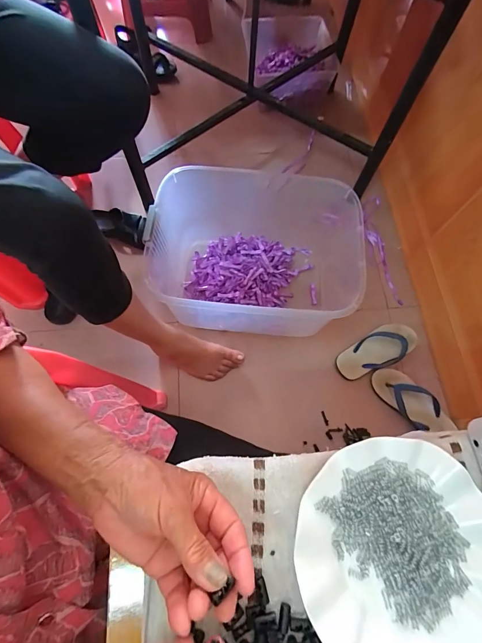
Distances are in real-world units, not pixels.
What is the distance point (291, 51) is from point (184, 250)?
2.784 ft

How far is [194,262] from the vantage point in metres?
0.934

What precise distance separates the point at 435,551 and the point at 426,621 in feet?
0.173

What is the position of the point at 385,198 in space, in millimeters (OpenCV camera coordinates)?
(456, -390, 1007)

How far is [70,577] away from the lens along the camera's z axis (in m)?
0.280

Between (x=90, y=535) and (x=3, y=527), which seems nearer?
(x=3, y=527)

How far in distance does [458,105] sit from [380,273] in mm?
434

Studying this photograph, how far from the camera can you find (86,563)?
0.950 ft

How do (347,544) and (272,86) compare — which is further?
(272,86)

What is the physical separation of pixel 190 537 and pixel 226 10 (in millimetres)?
1806

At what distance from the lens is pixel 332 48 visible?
1.042m

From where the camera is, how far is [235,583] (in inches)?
9.37

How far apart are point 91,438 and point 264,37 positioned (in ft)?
4.465

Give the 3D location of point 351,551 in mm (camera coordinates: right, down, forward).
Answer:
(99, 206, 294)

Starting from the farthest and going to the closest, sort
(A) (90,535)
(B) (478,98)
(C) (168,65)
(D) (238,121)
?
(C) (168,65), (D) (238,121), (B) (478,98), (A) (90,535)

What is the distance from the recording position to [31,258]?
49.3 cm

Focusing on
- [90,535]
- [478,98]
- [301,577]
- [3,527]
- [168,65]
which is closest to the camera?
[3,527]

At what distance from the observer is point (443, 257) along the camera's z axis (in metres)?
0.793

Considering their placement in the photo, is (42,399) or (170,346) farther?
(170,346)

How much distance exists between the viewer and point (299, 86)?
105.5 centimetres

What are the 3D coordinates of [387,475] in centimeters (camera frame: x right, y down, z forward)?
(13.9, 14.5, 30.8)

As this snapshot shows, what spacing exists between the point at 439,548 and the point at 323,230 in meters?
0.840

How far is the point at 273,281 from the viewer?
0.913m
